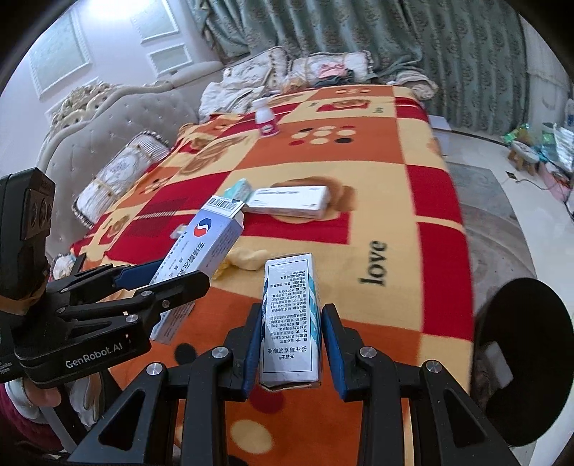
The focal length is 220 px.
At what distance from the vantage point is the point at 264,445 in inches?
5.08

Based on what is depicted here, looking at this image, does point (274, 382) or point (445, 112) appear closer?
point (274, 382)

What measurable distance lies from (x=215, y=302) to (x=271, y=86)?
1798 millimetres

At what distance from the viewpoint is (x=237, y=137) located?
1.894ft

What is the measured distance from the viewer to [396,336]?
0.16 m

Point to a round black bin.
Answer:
(524, 362)

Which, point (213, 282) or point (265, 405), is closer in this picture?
point (265, 405)

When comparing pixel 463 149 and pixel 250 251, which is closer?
pixel 250 251

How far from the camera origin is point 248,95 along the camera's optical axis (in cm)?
134.5

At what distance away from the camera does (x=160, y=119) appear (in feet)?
3.57

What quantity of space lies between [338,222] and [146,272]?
0.688 ft

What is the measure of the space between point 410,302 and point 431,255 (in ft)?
0.20

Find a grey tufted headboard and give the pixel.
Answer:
(108,143)

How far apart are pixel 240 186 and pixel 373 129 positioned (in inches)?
12.77

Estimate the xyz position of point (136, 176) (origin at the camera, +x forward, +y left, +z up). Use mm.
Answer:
(861, 757, 389)

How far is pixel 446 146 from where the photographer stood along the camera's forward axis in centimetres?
101.1

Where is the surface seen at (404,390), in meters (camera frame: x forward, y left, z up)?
(0.060, -0.041, -0.048)

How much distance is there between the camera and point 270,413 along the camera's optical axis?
0.15 m

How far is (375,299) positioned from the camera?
0.612ft
